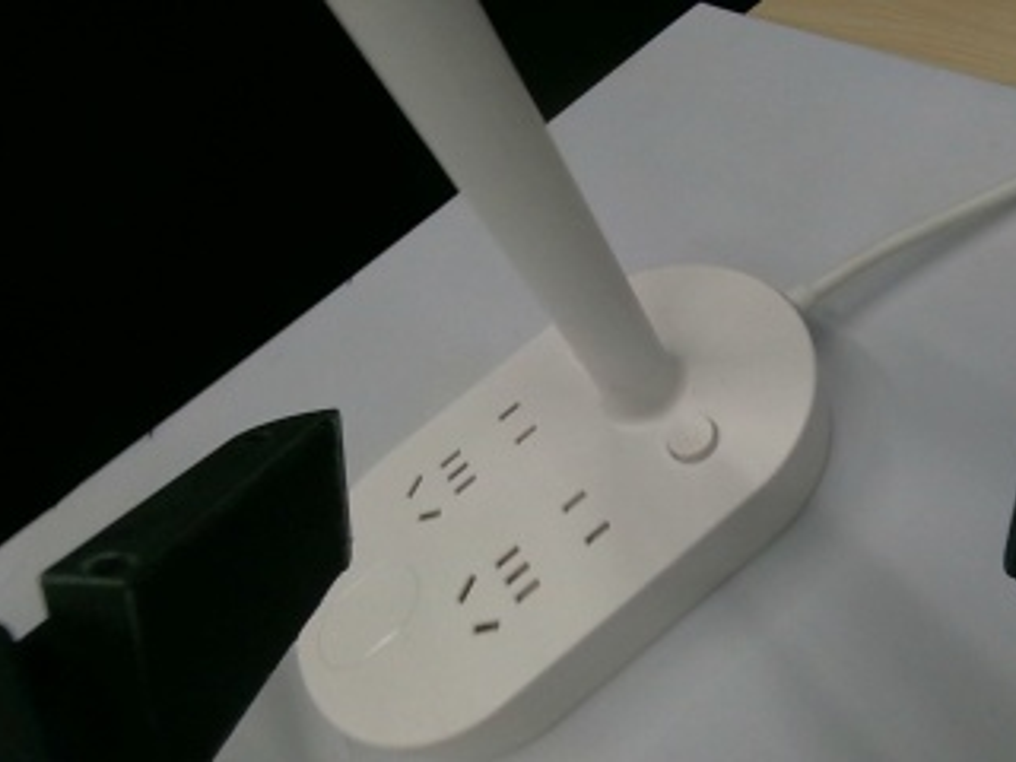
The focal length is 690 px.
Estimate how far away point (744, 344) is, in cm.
20.4
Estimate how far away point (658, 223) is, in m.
0.300
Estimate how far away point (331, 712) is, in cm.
18.8
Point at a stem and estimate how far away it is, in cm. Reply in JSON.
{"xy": [522, 176], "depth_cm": 13.8}
